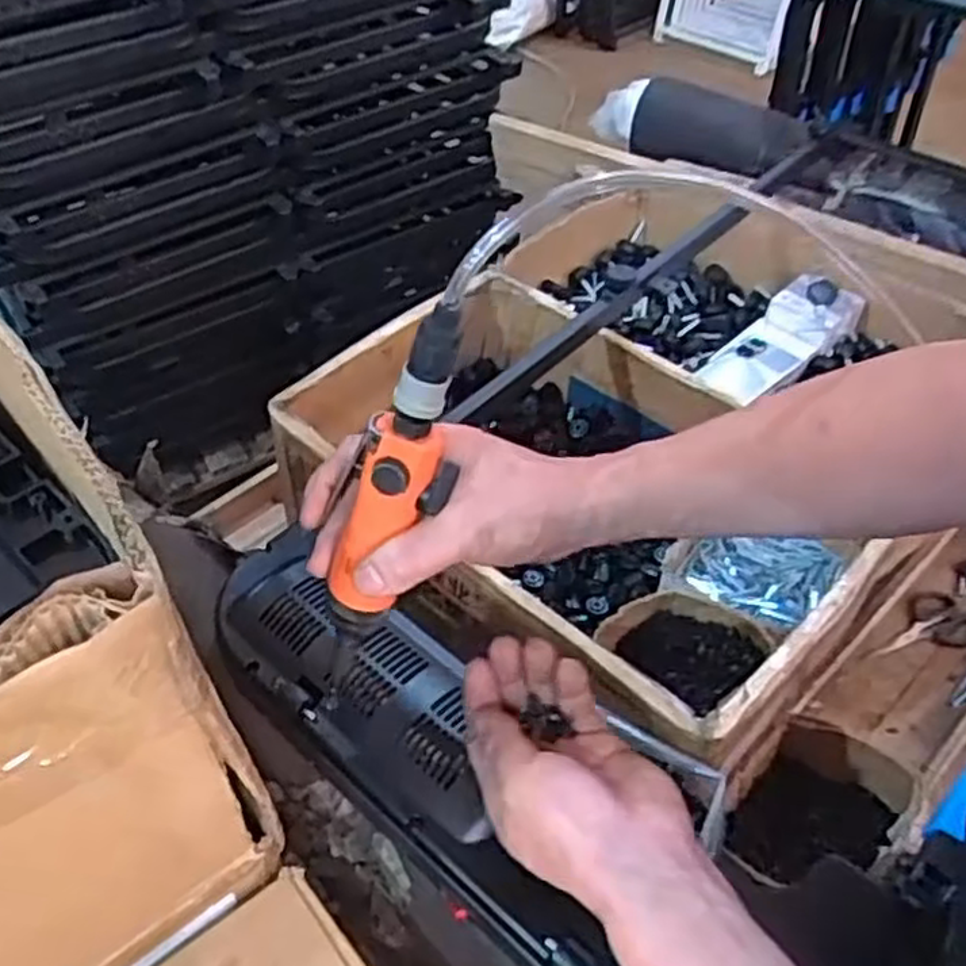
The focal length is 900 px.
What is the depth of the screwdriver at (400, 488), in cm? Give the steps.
Opposite edges: (460, 306), (342, 625)
Actual size across the view ≈ 17.9 cm
Size in pixels = √((460 − 342)² + (625 − 306)²) = 340 px
Distance = focal length × actual size / size in pixels = 900 × 17.9 / 340 = 47.4 cm
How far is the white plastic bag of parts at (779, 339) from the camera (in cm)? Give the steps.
Opposite edges: (717, 391), (845, 289)
Actual size across the view ≈ 19.9 cm
Size in pixels = √((845 − 717)² + (391 − 289)²) = 164 px
Distance = focal length × actual size / size in pixels = 900 × 19.9 / 164 = 109.2 cm
